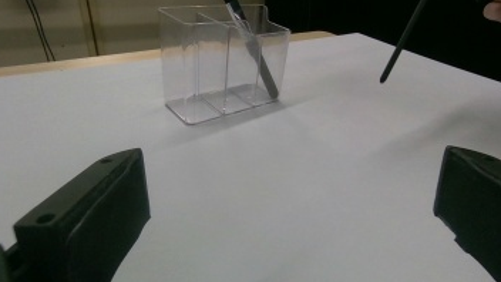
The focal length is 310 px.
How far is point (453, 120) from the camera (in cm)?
39.1
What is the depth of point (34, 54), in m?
1.24
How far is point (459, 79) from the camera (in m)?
0.53
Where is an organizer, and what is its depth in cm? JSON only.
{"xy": [224, 54], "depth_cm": 29.1}
